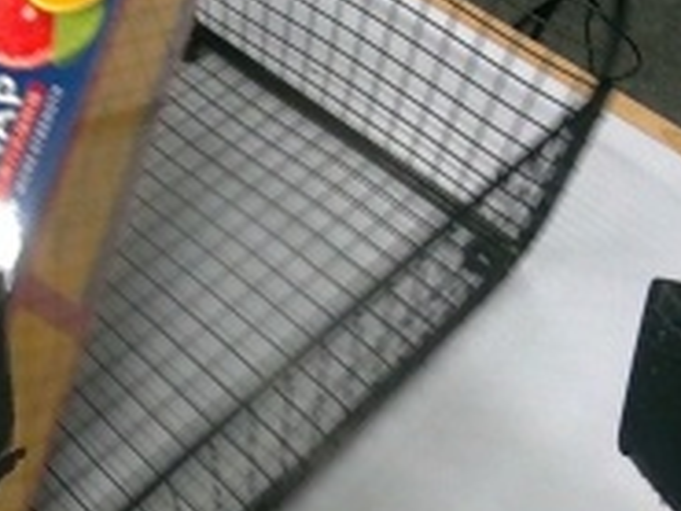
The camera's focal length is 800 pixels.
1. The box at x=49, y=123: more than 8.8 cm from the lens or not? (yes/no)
yes
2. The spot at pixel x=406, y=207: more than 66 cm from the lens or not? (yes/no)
no
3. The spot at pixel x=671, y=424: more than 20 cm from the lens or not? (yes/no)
no
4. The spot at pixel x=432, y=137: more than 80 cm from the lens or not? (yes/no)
no
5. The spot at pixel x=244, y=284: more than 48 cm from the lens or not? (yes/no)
no
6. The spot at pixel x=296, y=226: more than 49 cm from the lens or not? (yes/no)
no
